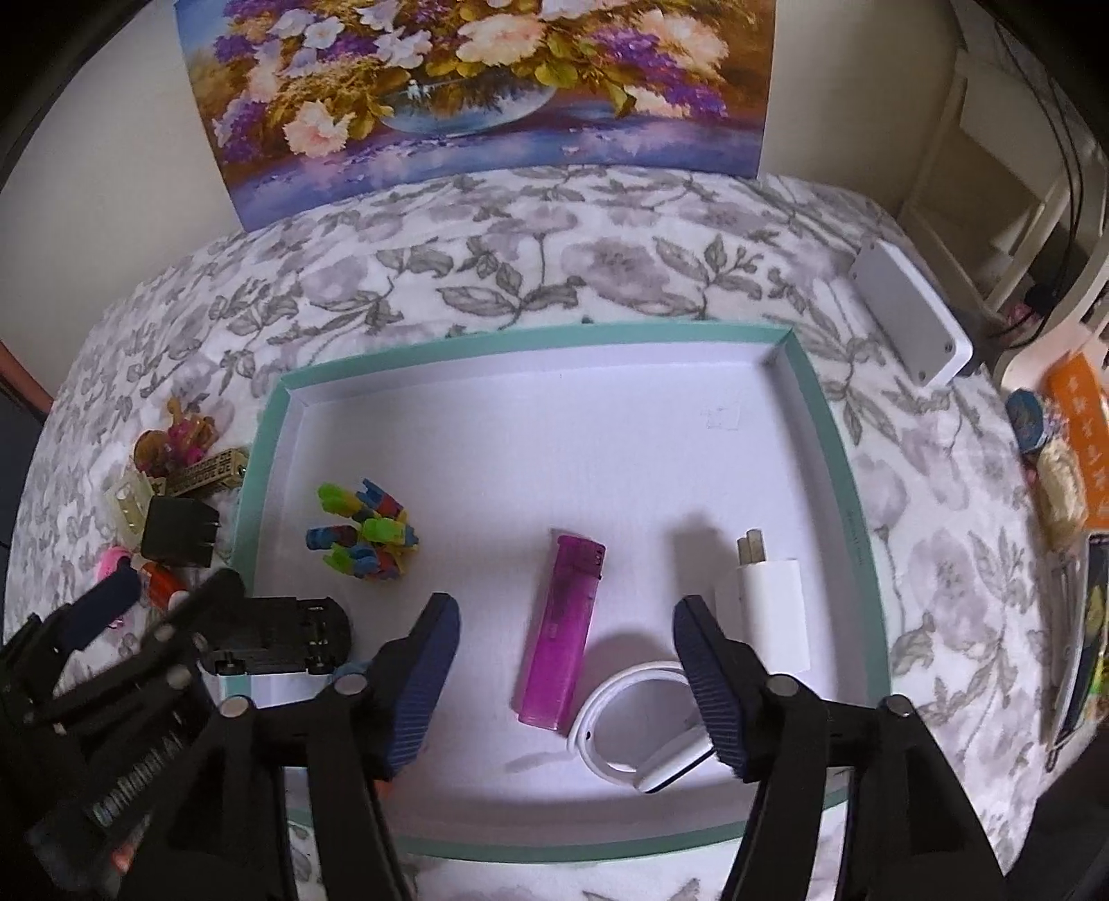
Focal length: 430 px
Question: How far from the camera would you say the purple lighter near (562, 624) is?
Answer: approximately 16.5 cm

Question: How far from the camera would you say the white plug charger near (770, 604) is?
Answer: approximately 13.2 cm

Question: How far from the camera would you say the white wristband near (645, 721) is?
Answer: approximately 15.6 cm

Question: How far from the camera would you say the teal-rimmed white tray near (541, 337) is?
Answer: approximately 20.3 cm

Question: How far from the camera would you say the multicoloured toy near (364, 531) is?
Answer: approximately 15.1 cm

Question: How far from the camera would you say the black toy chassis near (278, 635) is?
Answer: approximately 14.3 cm

